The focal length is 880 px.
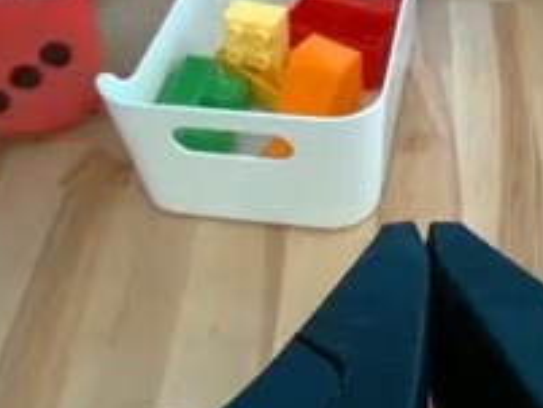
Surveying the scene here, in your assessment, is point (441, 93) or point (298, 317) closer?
point (298, 317)

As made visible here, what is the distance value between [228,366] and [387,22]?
0.709 ft

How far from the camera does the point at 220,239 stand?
17.62 inches

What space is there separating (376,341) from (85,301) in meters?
0.371

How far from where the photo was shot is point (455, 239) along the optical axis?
0.325 feet

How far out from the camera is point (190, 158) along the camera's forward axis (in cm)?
41.6

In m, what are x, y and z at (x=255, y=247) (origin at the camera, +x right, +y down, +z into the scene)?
(-0.007, 0.020, 0.441)

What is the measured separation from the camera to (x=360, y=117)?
15.33 inches

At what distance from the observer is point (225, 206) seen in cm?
43.9

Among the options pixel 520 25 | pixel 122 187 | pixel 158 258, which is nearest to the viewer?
pixel 158 258

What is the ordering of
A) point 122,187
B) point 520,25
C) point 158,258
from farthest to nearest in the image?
point 520,25
point 122,187
point 158,258

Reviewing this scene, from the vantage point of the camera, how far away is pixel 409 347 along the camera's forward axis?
7.4cm

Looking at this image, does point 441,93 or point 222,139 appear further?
point 441,93

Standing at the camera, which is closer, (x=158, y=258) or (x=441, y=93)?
(x=158, y=258)

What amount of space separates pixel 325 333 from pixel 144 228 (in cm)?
38.7

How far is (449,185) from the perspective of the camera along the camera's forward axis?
0.454 m

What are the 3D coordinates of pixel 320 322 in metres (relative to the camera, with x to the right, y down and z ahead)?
(0.005, 0.010, 0.079)

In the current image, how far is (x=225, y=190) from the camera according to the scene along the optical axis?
43.0cm

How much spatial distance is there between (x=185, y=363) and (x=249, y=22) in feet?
0.609

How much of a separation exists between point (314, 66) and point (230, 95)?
53mm

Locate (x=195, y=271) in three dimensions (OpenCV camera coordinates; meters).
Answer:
(-0.035, 0.032, 0.436)

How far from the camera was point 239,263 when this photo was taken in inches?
17.14

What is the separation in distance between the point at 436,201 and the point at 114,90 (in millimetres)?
170
